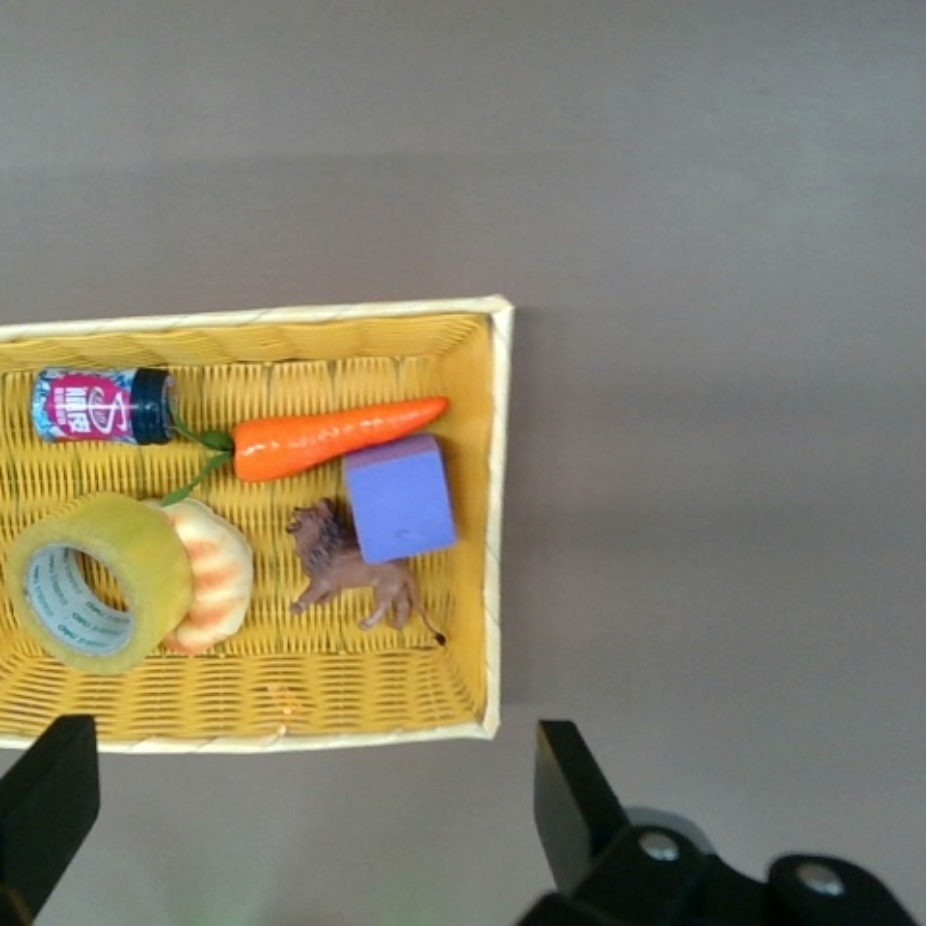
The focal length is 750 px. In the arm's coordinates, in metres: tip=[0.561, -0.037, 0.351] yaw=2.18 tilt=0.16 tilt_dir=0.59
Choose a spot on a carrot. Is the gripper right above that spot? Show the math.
Carrot: pixel (330, 438)
Spot straight below the gripper: (351, 423)
Offset right in the image: about -0.014 m
Offset up in the image: about -0.009 m
Image right, in the arm's axes = (cos(yaw), sin(yaw)) = (cos(2.18), sin(2.18)) = (-0.572, 0.820)
Image up, in the arm's axes = (-sin(yaw), cos(yaw)) = (-0.820, -0.572)
Move = offset right * image right + offset up * image up = -0.014 * (-0.572, 0.820) + (-0.009) * (-0.820, -0.572) = (0.015, -0.006) m
Target = tip + move = (0.561, -0.037) + (0.015, -0.006) = (0.576, -0.043) m
Length of the move = sqrt(0.015^2 + (-0.006)^2) = 0.016 m
Lined up (within 0.02 m)? 0.016 < 0.02, so yes
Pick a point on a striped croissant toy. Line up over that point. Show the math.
Striped croissant toy: pixel (213, 571)
Spot straight below the gripper: (351, 423)
Offset right in the image: about -0.094 m
Offset up in the image: about -0.098 m
Image right, in the arm's axes = (cos(yaw), sin(yaw)) = (cos(2.18), sin(2.18)) = (-0.572, 0.820)
Image up, in the arm's axes = (-sin(yaw), cos(yaw)) = (-0.820, -0.572)
Move = offset right * image right + offset up * image up = -0.094 * (-0.572, 0.820) + (-0.098) * (-0.820, -0.572) = (0.134, -0.021) m
Target = tip + move = (0.561, -0.037) + (0.134, -0.021) = (0.695, -0.058) m
Length of the move = sqrt(0.134^2 + (-0.021)^2) = 0.136 m
Already lined up (within 0.02 m)? 0.136 >= 0.02, so no
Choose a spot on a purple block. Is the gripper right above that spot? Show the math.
Purple block: pixel (400, 496)
Spot straight below the gripper: (351, 423)
Offset right in the image: about 0.029 m
Offset up in the image: about -0.039 m
Image right, in the arm's axes = (cos(yaw), sin(yaw)) = (cos(2.18), sin(2.18)) = (-0.572, 0.820)
Image up, in the arm's axes = (-sin(yaw), cos(yaw)) = (-0.820, -0.572)
Move = offset right * image right + offset up * image up = 0.029 * (-0.572, 0.820) + (-0.039) * (-0.820, -0.572) = (0.015, 0.046) m
Target = tip + move = (0.561, -0.037) + (0.015, 0.046) = (0.576, 0.009) m
Length of the move = sqrt(0.015^2 + 0.046^2) = 0.048 m
Lined up (within 0.02 m)? 0.048 >= 0.02, so no
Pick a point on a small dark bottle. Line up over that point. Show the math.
Small dark bottle: pixel (103, 406)
Spot straight below the gripper: (351, 423)
Offset right in the image: about -0.150 m
Offset up in the image: about 0.018 m
Image right, in the arm's axes = (cos(yaw), sin(yaw)) = (cos(2.18), sin(2.18)) = (-0.572, 0.820)
Image up, in the arm's axes = (-sin(yaw), cos(yaw)) = (-0.820, -0.572)
Move = offset right * image right + offset up * image up = -0.150 * (-0.572, 0.820) + 0.018 * (-0.820, -0.572) = (0.071, -0.133) m
Target = tip + move = (0.561, -0.037) + (0.071, -0.133) = (0.632, -0.170) m
Length of the move = sqrt(0.071^2 + (-0.133)^2) = 0.151 m
Already lined up (within 0.02 m)? 0.151 >= 0.02, so no
